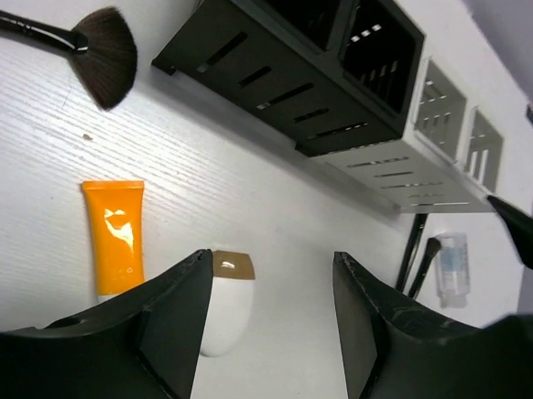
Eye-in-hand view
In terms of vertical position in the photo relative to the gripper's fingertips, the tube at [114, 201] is further up.
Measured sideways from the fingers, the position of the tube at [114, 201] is 5 in left.
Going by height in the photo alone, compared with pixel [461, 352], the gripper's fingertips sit higher.
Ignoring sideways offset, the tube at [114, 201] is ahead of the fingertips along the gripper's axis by 4 in.
